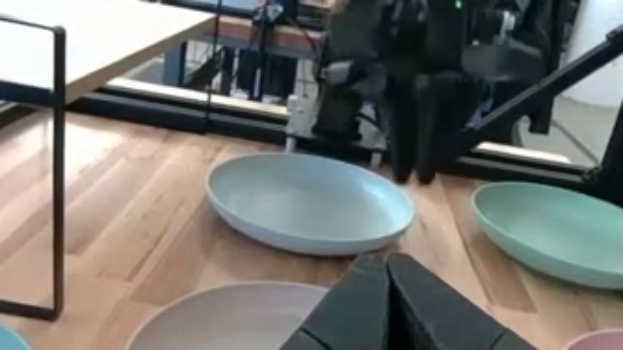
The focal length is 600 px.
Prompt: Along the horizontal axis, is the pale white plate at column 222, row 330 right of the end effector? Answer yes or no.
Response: no

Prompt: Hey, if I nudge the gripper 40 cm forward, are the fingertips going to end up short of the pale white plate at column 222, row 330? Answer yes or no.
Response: no

